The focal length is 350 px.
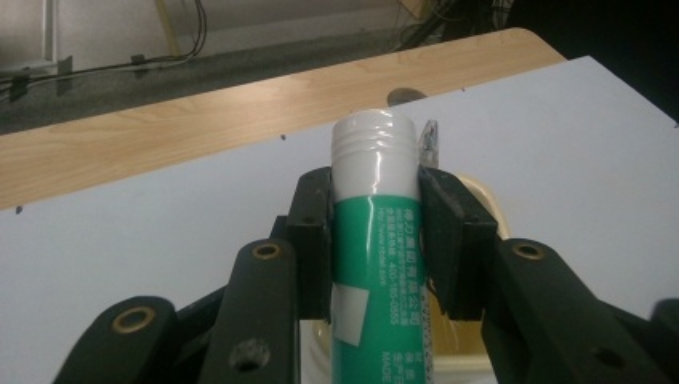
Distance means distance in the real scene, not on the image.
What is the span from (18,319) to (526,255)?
27.7cm

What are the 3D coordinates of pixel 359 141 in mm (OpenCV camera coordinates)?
(6, -15, 101)

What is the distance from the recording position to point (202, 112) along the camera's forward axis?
1.126 ft

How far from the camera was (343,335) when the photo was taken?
0.284 ft

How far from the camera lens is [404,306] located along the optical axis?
0.085 metres

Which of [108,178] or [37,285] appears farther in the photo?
[108,178]

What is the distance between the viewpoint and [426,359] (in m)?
0.084

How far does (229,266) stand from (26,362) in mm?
120

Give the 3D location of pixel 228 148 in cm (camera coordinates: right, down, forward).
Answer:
(-10.3, -4.1, 32.1)

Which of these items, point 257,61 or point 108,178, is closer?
point 108,178

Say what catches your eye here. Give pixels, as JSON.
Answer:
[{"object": "cup", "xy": [463, 338]}]

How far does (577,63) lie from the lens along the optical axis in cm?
41.3

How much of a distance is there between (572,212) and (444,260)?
0.273 meters

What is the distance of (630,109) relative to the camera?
37.3 centimetres

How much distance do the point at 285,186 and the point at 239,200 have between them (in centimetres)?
3.8

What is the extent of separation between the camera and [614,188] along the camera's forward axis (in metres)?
0.313

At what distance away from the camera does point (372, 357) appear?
8.1 centimetres
